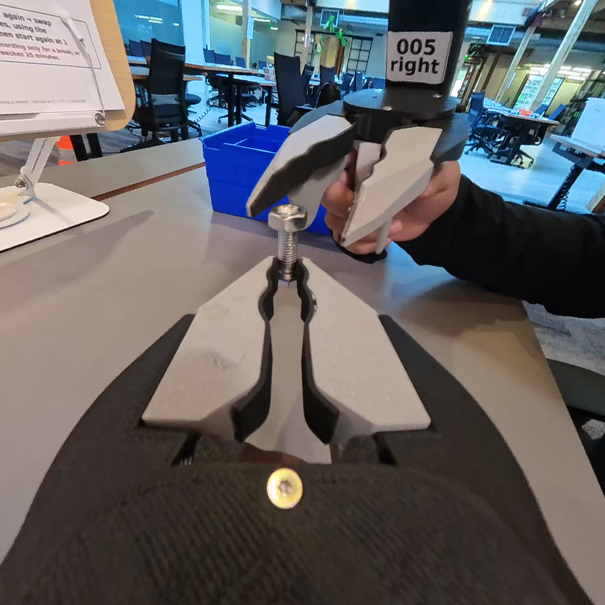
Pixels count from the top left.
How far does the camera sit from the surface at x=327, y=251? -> Around 39.0cm.
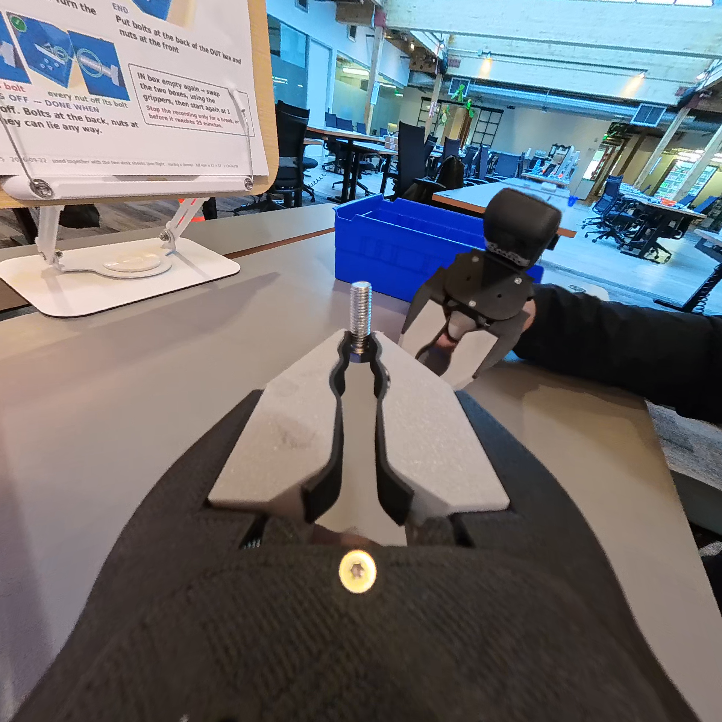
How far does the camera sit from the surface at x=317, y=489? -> Around 6.9cm.
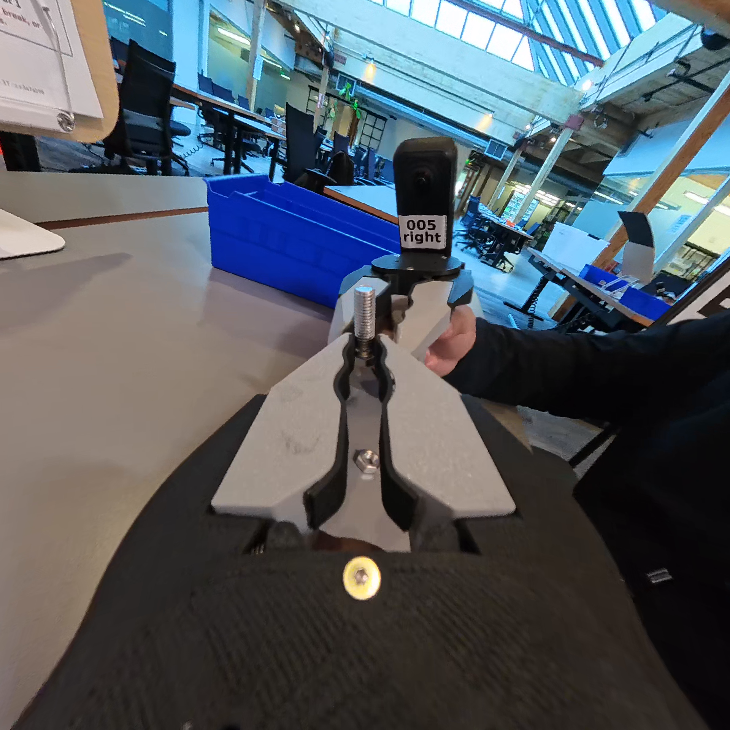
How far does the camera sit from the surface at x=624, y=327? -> Around 194.0cm.
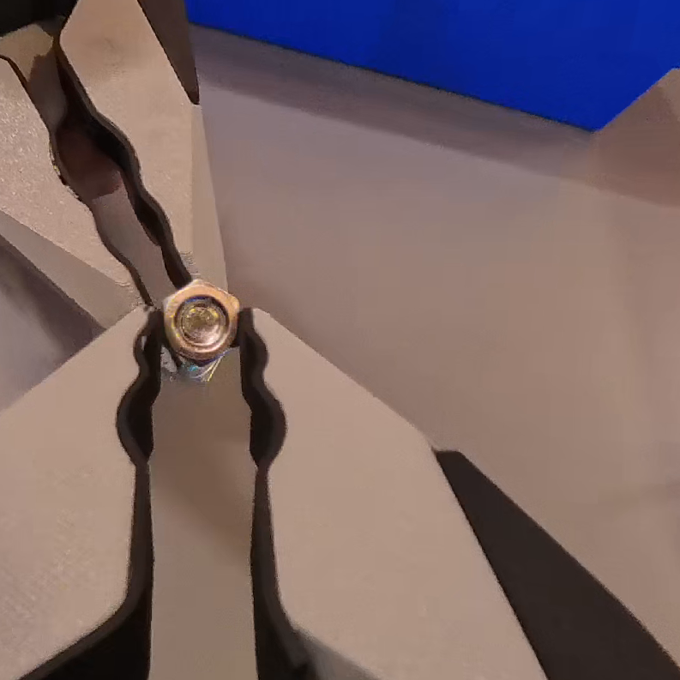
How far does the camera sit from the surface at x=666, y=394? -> Around 35.3cm.
